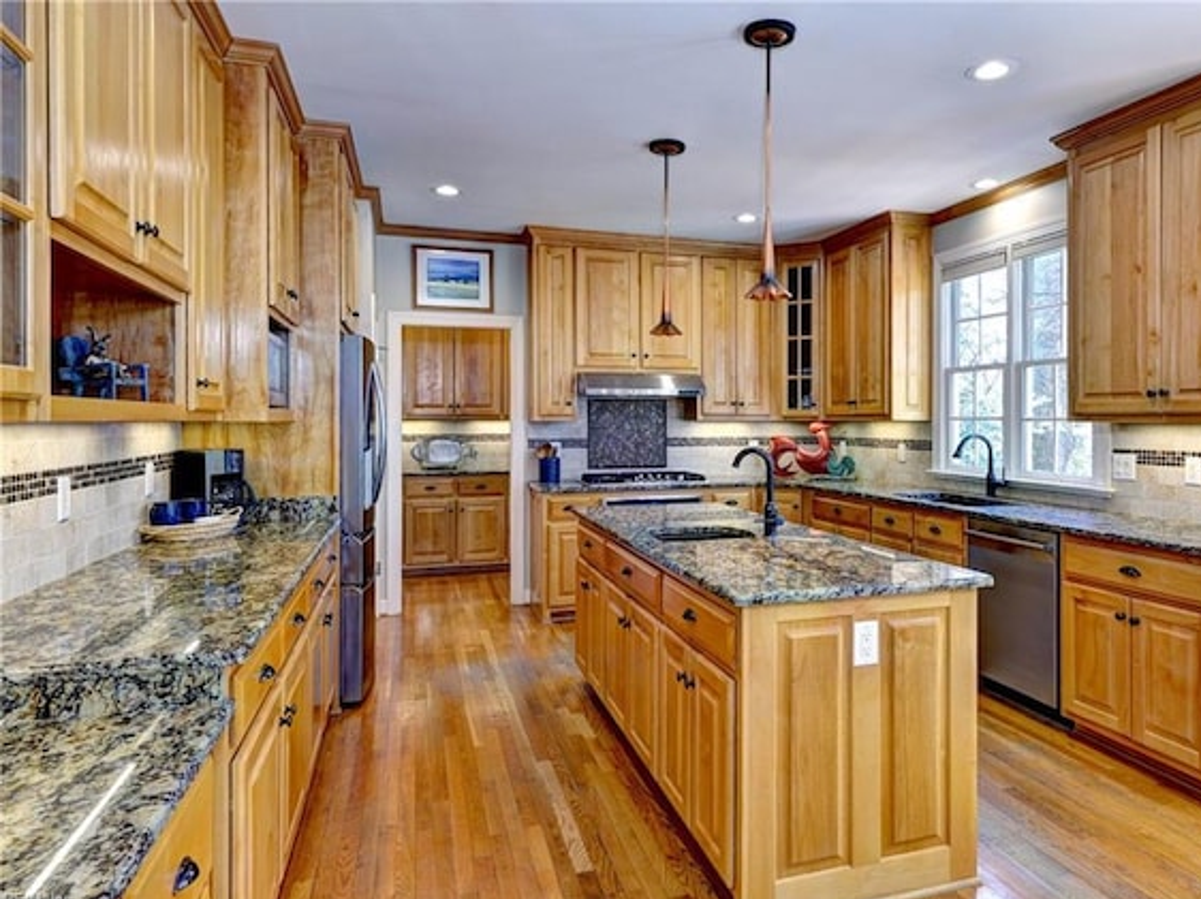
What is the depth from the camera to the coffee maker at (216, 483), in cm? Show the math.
Opposite edges: (169, 492), (253, 492)
True size across the view ≈ 32.4 cm
Size in pixels = 253 − 169 = 84 px
Focal length ≈ 820 px
Depth = focal length × true size ÷ size in pixels = 820 × 32.4 ÷ 84 = 316.3 cm
